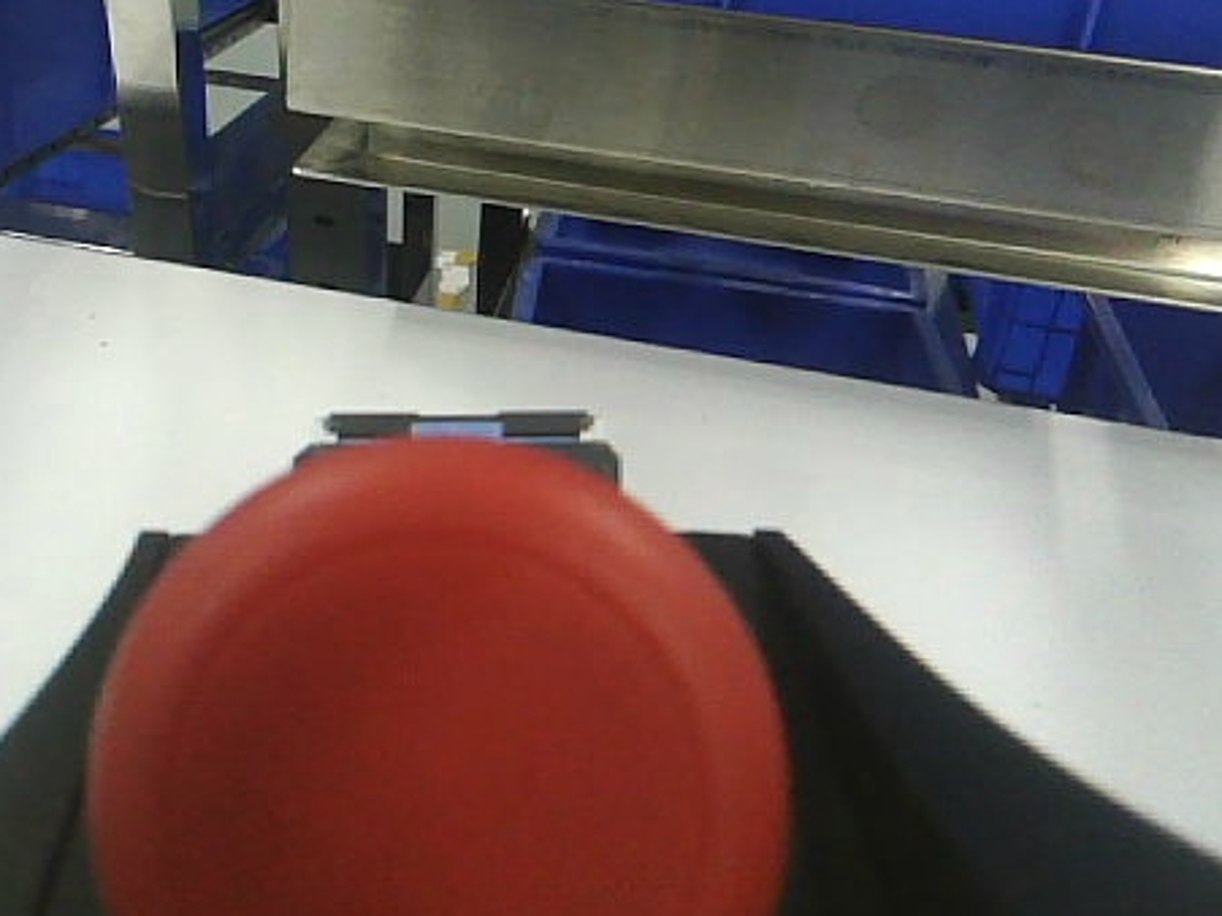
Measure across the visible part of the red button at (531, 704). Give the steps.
Real span: about 3.9 cm
Endpoints: (101, 704), (776, 704)
Apparent span = 776 - 101 = 675 px
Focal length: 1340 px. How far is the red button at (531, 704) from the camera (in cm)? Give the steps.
Depth = focal length * real span / apparent span = 1340 * 3.9 / 675 = 7.7 cm
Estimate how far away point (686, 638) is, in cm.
8.0
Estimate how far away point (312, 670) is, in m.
0.078
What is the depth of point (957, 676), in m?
0.491
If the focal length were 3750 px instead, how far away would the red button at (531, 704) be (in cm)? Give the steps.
Depth = focal length * real span / apparent span = 3750 * 3.9 / 675 = 21.7 cm
